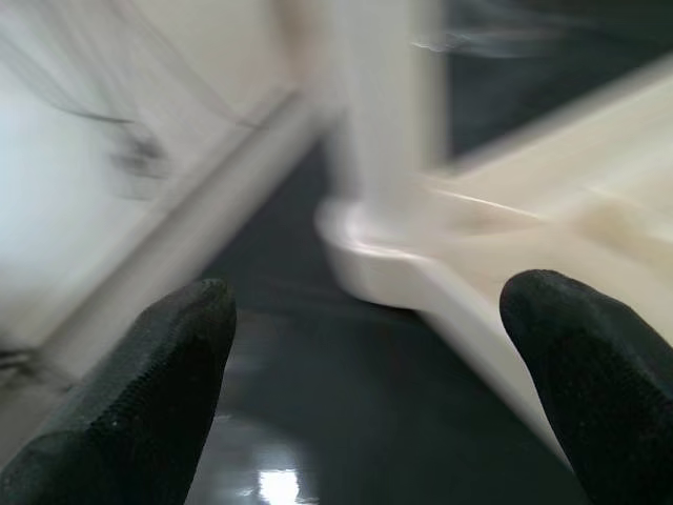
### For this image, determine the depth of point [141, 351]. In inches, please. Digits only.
3

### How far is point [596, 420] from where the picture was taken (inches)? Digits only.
3

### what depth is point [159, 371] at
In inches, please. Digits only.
3

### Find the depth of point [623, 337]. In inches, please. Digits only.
3

